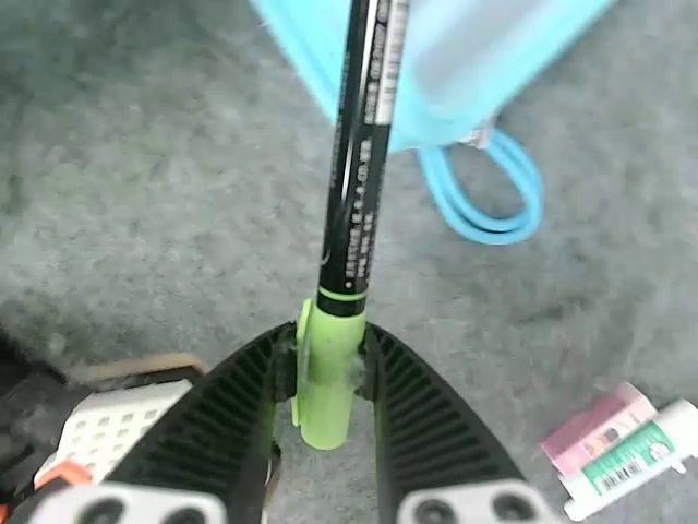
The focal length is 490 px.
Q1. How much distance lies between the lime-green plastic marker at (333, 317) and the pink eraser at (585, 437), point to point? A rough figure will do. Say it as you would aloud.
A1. twenty-one centimetres

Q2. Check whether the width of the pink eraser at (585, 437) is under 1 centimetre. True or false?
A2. false

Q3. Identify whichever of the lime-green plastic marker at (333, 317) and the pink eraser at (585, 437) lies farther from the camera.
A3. the pink eraser

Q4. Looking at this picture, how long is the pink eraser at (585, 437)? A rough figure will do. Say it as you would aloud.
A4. six centimetres

